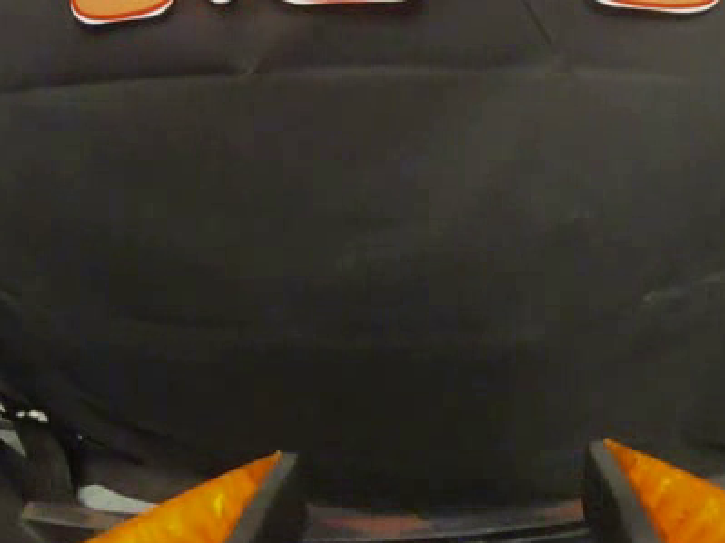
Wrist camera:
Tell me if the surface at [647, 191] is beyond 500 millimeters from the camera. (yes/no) yes
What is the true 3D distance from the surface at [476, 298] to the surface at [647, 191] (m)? 0.248 meters
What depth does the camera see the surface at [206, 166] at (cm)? 61.4 centimeters
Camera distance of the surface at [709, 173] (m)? 0.587 meters
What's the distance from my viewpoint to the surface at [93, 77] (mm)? 563 millimeters
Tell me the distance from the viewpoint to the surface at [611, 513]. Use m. 0.120 meters
